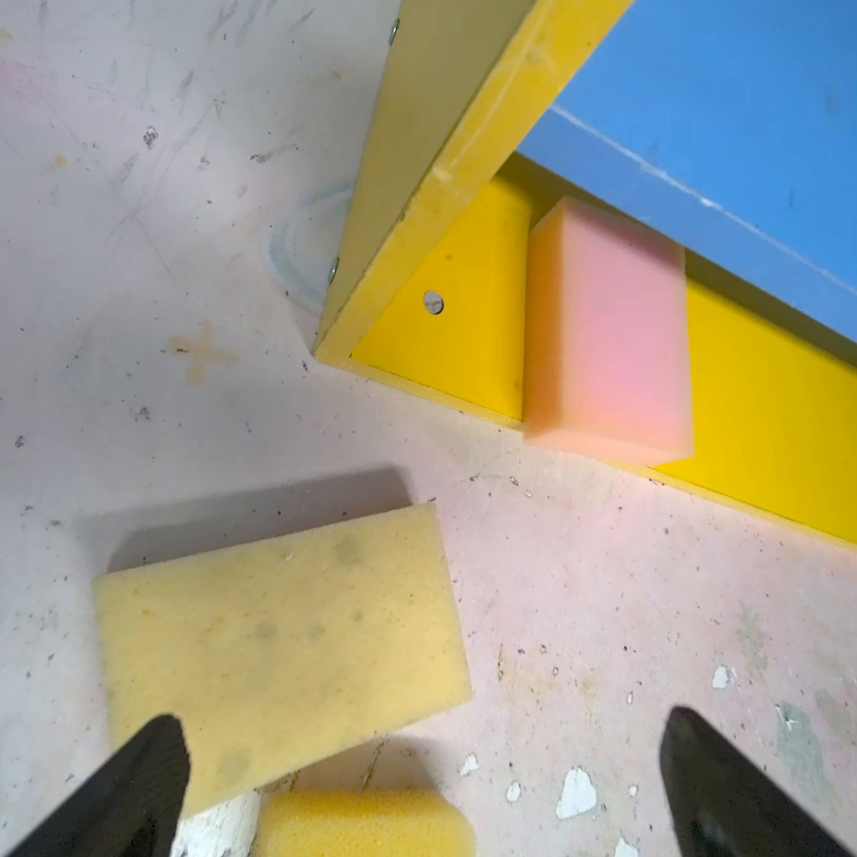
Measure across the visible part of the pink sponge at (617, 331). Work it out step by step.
Actual size ≈ 7.4 cm
Opposite edges: (525, 329), (688, 334)
Size in the image = sqrt((688 - 525)^2 + (334 - 329)^2) = 163 px
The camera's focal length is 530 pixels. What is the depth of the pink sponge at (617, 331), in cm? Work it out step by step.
Depth = focal length * actual size / size in the image = 530 * 7.4 / 163 = 24.1 cm
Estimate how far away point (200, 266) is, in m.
0.21
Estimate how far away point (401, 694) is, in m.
0.18
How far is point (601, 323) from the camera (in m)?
0.23
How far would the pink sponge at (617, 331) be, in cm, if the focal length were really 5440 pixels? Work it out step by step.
Depth = focal length * actual size / size in the image = 5440 * 7.4 / 163 = 247.0 cm
